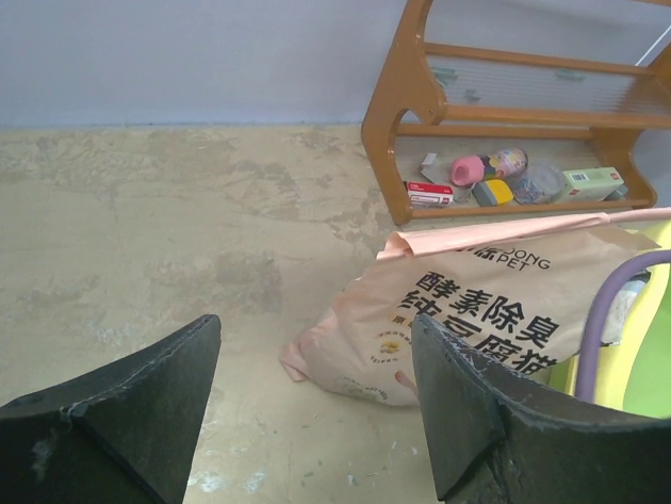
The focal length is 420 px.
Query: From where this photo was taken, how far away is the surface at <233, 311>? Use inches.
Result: 17.4
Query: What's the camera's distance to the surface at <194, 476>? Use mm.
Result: 352
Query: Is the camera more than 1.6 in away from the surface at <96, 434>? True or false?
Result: true
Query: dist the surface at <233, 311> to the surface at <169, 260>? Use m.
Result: 0.093
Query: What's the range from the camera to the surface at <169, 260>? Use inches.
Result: 18.0
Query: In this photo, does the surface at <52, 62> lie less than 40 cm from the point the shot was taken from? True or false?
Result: false
